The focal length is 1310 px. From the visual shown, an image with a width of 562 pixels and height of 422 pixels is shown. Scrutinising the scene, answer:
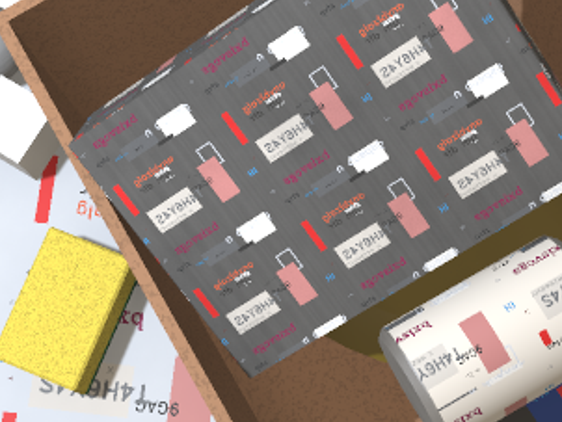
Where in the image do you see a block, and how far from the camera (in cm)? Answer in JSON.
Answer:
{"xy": [13, 129], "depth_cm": 90.2}

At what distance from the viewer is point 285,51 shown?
2.138 ft

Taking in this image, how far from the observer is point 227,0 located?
863 millimetres

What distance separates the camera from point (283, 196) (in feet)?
2.228

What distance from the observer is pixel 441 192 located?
0.671 meters

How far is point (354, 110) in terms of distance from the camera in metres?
0.660

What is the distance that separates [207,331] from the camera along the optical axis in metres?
0.900

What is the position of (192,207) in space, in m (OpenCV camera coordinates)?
(-0.046, -0.002, 0.685)

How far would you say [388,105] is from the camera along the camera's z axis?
657 millimetres

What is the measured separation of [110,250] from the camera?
88.8 centimetres

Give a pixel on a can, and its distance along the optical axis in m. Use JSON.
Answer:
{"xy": [499, 339], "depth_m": 0.671}
